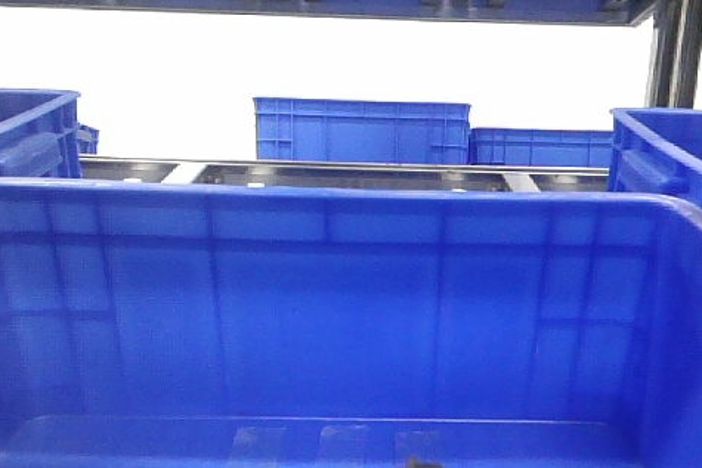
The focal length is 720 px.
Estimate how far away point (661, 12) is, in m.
1.461
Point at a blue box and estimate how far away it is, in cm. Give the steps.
Pixel: (306, 130)
Edges: (258, 128), (468, 135)
Span in the image = √((468 − 258)² + (135 − 128)²) = 210 px
Physical span ≈ 32.7 cm
Depth = focal length × physical span ÷ span in the image = 720 × 32.7 ÷ 210 = 112.1 cm
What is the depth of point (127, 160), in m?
0.919
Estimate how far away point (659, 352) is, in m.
0.417
